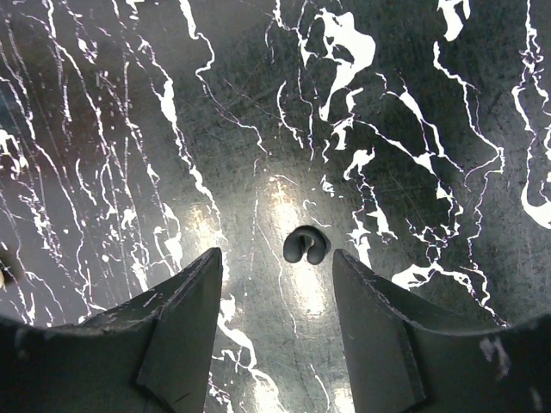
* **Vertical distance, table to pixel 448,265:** 0.0 in
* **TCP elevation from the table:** 2.9 in
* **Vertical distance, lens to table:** 7.9 in
